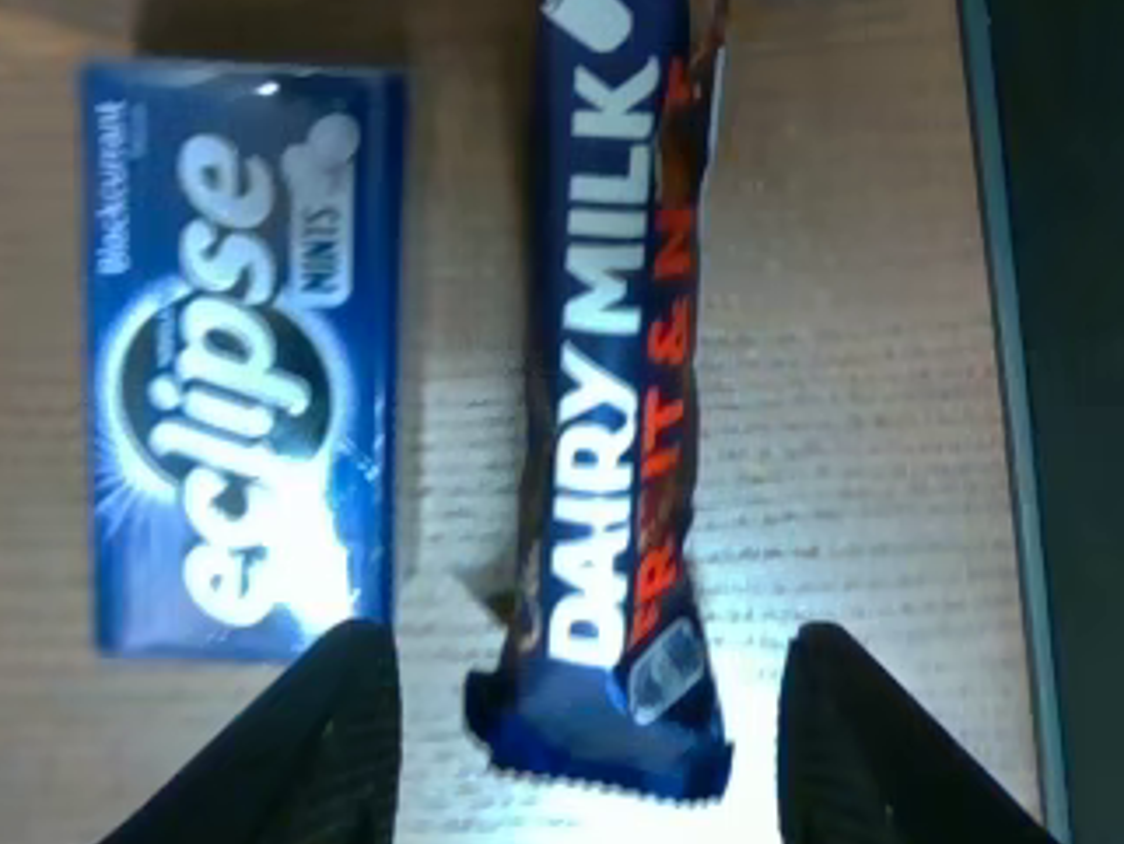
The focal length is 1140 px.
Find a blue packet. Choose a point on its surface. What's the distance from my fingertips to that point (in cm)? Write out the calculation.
Where the fingertips would meet: at (566, 683), depth ≈ 9.5 cm
Blue packet: at (239, 187), depth ≈ 13.5 cm
Ahead = object depth − fingertip depth = 13.5 − 9.5 = 4.0 cm
Right of the fingertips ≈ -3.9 cm
Down from the fingertips ≈ -4.5 cm
Straight-line distance = √(ahead² + right² + down²) = √(4.0² + (-3.9)² + (-4.5)²) = 7.2 cm
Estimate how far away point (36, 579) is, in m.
0.17
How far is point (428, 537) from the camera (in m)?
0.17
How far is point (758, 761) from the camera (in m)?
0.17
